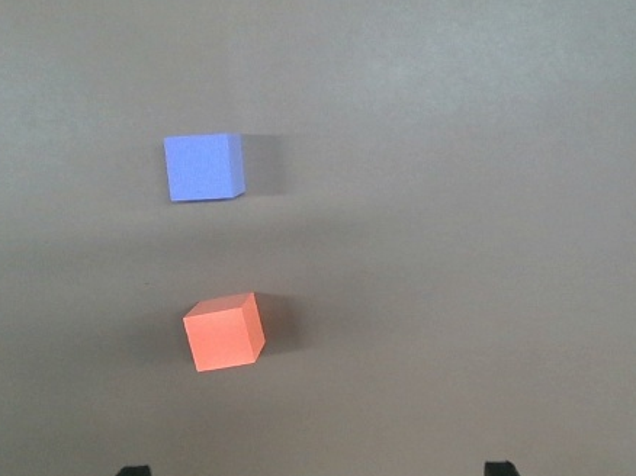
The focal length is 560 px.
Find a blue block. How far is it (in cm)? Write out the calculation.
Location: (202, 163)
Endpoints: (168, 170), (241, 164)
Apparent span = √((241 − 168)² + (170 − 164)²) = 73 px
Physical span ≈ 7.2 cm
Depth = focal length × physical span / apparent span = 560 × 7.2 / 73 = 55.2 cm
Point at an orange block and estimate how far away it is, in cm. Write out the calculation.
Location: (225, 334)
Endpoints: (189, 340), (260, 325)
Apparent span = √((260 − 189)² + (340 − 325)²) = 73 px
Physical span ≈ 7.5 cm
Depth = focal length × physical span / apparent span = 560 × 7.5 / 73 = 57.5 cm
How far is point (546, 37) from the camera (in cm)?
55.8
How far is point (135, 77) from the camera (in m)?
0.576
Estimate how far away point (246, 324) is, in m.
0.583
